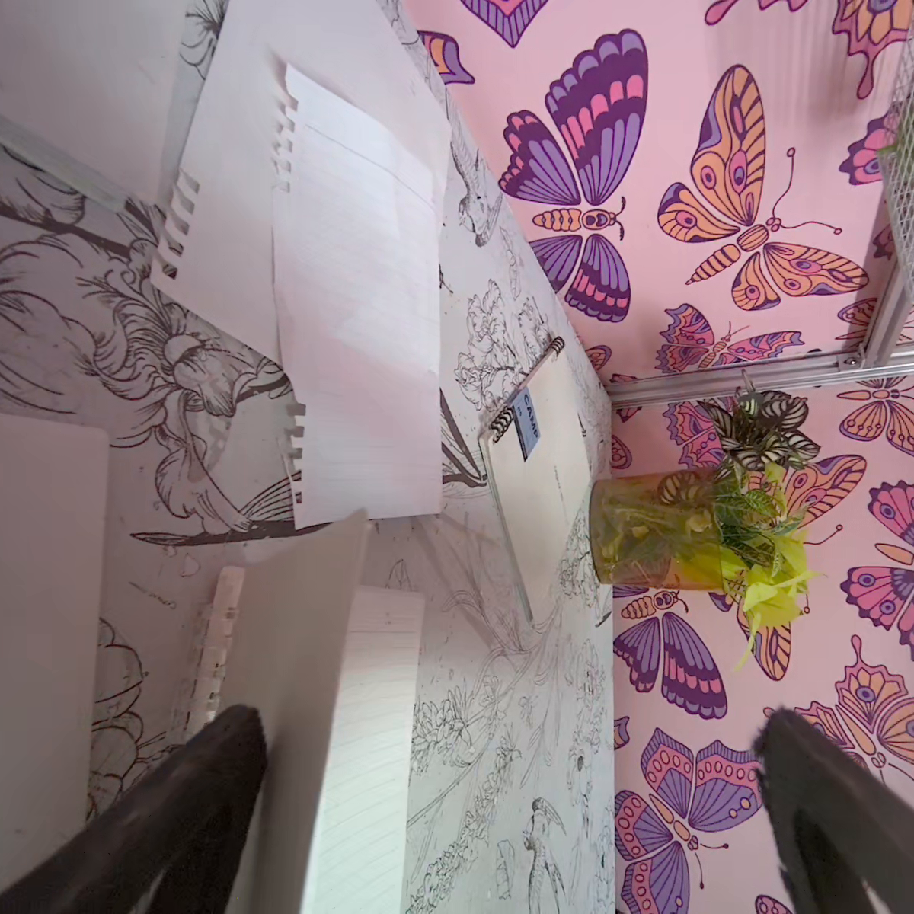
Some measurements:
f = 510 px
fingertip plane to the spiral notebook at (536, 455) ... 394 millimetres
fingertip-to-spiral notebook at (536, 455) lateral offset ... right: 21 millimetres
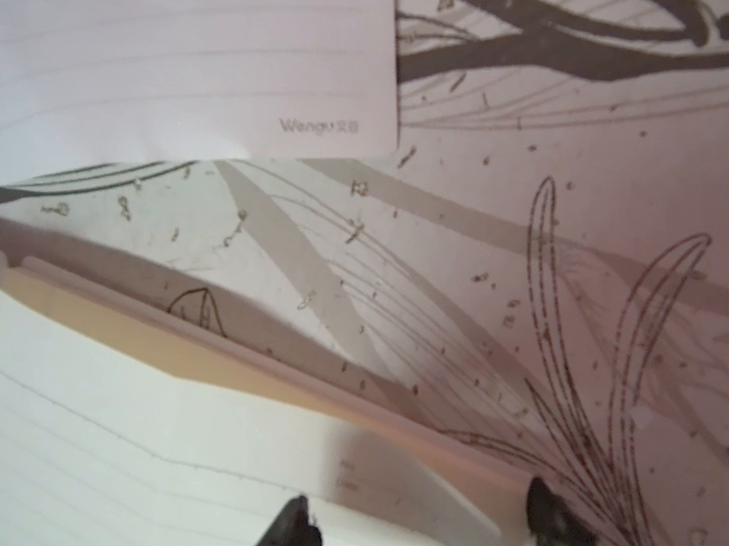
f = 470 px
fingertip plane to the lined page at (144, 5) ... 63 millimetres
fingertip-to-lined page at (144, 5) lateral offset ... left: 68 millimetres
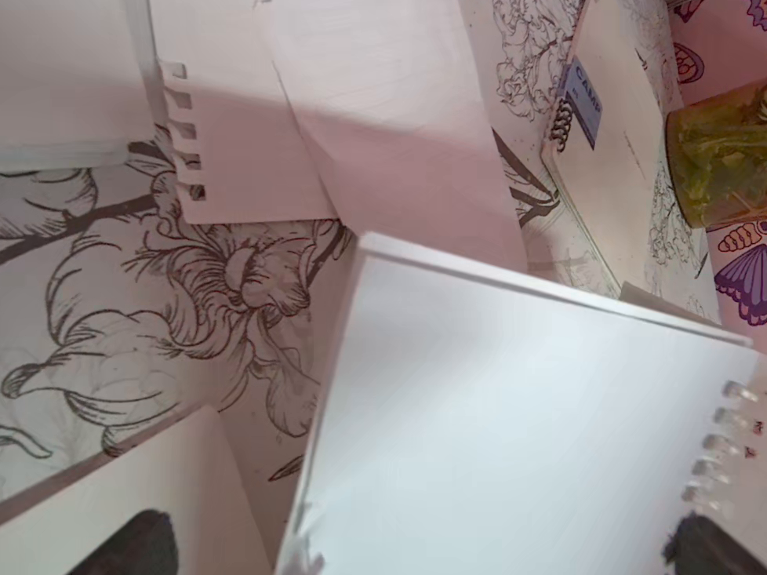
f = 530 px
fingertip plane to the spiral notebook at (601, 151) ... 364 millimetres
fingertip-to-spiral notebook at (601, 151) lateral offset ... right: 145 millimetres
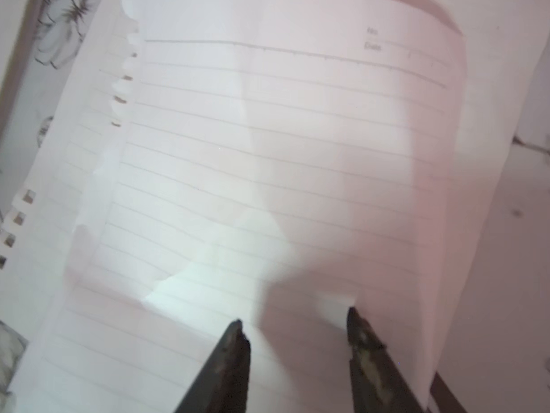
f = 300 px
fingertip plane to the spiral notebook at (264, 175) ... 35 millimetres
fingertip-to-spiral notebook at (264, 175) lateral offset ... left: 13 millimetres
